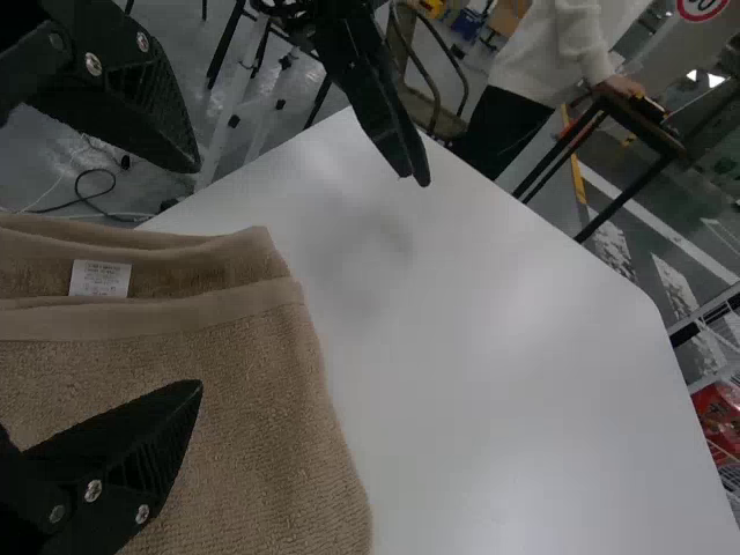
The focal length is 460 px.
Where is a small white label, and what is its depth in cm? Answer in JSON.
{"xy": [96, 278], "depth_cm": 26.1}
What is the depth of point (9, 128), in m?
1.392
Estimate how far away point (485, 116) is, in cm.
190.7
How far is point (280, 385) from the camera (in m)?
0.277
